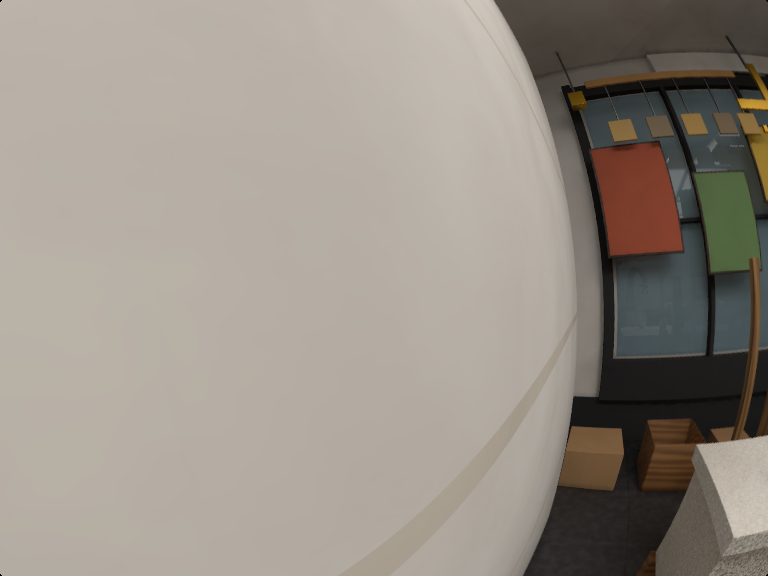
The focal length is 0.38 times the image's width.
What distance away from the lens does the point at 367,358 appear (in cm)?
7.6

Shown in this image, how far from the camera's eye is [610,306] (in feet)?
5.15

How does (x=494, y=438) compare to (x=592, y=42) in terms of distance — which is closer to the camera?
(x=494, y=438)

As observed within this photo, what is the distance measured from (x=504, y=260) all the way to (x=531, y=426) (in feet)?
0.65

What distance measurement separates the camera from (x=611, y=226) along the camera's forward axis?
1444 mm

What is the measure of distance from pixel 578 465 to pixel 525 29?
291.7 centimetres

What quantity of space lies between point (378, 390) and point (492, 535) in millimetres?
240

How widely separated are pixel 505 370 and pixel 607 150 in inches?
84.81

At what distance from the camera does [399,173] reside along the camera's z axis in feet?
0.30

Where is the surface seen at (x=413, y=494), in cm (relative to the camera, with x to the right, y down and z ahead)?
(1.1, 7.8, 8.9)

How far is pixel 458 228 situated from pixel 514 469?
0.23 meters

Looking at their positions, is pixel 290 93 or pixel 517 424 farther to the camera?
pixel 517 424

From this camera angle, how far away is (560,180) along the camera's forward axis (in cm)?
84.6

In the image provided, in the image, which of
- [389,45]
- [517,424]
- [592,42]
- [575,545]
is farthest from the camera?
[592,42]

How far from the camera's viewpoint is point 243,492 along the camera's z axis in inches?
1.76

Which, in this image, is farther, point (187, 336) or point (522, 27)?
point (522, 27)

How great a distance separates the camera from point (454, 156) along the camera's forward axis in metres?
0.13

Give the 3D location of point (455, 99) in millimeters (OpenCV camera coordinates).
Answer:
(42, -110, 140)

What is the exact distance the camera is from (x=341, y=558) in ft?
0.20

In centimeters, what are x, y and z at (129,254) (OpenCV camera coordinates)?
(-4.2, -0.6, 3.4)

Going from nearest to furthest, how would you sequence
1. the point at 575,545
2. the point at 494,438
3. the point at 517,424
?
the point at 494,438, the point at 517,424, the point at 575,545

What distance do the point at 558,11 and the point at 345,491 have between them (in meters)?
2.53

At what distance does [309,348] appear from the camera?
0.06 metres
